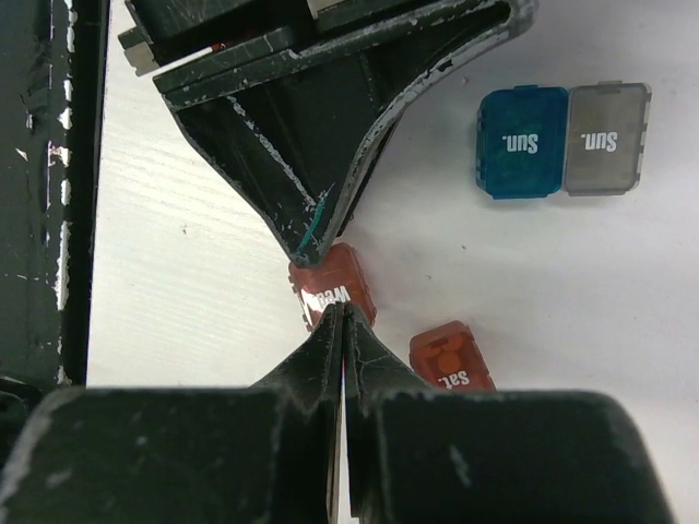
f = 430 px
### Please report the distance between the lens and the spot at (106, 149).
about 194mm

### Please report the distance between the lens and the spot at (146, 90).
about 185mm

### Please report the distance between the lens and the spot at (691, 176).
about 175mm

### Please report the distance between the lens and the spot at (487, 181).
about 161mm

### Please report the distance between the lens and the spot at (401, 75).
about 103mm

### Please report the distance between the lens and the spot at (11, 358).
about 228mm

